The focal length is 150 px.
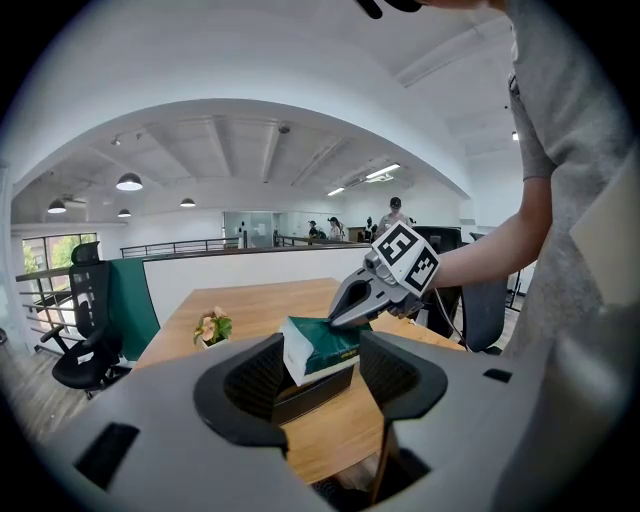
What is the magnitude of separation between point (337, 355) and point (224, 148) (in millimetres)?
4966

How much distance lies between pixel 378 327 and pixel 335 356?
436mm

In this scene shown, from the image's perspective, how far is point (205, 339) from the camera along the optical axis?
0.301 m

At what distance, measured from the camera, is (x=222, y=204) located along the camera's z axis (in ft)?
15.253

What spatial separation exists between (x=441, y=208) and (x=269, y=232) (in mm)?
5432

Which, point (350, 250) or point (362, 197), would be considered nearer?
point (350, 250)

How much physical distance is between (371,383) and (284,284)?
967 mm

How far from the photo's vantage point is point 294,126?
2.632 meters

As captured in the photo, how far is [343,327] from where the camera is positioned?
0.728 feet

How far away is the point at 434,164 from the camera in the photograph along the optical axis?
1.736 metres

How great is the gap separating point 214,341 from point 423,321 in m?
1.139

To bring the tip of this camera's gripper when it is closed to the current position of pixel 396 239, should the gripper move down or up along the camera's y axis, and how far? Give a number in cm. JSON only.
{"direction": "up", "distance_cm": 7.9}

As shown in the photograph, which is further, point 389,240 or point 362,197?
point 362,197

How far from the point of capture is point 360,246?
1.303 metres

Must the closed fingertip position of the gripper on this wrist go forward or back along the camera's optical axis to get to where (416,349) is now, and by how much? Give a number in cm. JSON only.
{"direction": "back", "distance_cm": 4.2}

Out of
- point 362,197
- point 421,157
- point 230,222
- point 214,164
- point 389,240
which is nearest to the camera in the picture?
point 389,240

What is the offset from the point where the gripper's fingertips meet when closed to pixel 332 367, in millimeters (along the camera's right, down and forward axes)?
(9, 99, 71)

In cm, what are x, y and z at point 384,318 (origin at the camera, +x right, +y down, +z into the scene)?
(27.7, 26.8, 60.0)

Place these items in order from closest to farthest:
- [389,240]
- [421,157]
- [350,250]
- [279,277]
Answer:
[389,240]
[279,277]
[350,250]
[421,157]

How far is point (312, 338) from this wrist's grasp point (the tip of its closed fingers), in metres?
0.097

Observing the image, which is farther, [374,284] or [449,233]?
[449,233]

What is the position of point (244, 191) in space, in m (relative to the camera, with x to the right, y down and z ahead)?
(-2.735, -2.359, 4.883)

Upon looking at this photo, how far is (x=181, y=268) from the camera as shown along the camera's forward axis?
2.522 feet

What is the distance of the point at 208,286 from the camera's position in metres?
0.855

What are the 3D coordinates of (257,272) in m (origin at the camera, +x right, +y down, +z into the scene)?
(-0.422, 0.106, 0.971)

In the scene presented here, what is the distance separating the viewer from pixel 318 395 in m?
0.228

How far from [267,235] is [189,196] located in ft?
10.558
